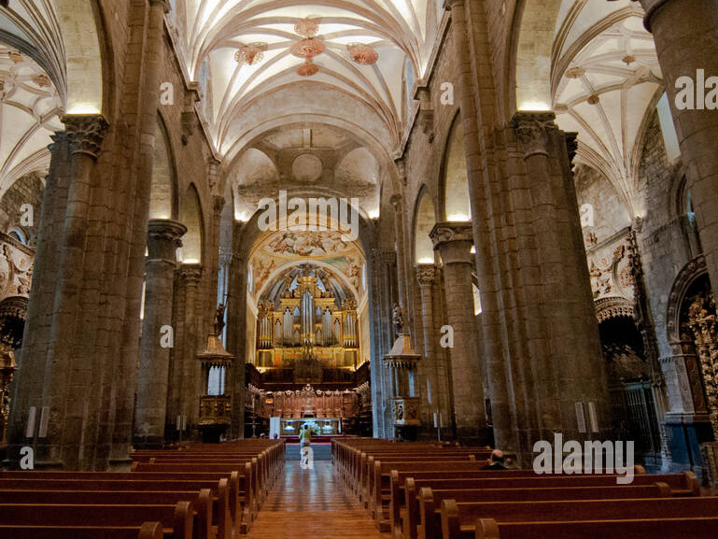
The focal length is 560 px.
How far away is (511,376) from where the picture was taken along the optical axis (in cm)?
939

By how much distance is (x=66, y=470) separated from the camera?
305 inches

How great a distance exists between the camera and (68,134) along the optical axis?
30.4 feet

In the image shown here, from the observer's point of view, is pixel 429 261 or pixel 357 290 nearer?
pixel 429 261

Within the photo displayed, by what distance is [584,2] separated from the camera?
43.0ft

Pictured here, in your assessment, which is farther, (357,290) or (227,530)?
(357,290)

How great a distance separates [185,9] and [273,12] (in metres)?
3.60

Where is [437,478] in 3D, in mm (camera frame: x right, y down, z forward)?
(724, 1997, 5481)

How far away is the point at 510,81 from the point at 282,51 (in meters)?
12.6

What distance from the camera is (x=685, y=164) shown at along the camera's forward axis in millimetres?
5348

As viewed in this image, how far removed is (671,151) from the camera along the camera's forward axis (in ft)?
54.6

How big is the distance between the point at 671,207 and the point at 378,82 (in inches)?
421

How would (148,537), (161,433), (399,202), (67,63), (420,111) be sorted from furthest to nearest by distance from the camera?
(399,202), (420,111), (161,433), (67,63), (148,537)

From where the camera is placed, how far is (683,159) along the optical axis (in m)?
5.29

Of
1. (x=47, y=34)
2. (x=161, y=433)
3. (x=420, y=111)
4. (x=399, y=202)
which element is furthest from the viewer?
(x=399, y=202)

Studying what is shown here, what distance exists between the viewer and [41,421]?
7.84m

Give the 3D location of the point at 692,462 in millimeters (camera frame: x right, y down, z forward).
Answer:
(8612, 5032, 15587)

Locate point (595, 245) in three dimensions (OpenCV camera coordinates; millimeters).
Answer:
(8121, -871, 20334)

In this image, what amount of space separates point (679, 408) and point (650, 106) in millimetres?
8781

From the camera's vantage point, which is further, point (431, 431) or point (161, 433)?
point (431, 431)

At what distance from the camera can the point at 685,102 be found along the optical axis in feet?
16.8

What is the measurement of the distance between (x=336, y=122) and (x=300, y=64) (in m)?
3.13

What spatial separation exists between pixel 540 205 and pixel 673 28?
4.41 metres
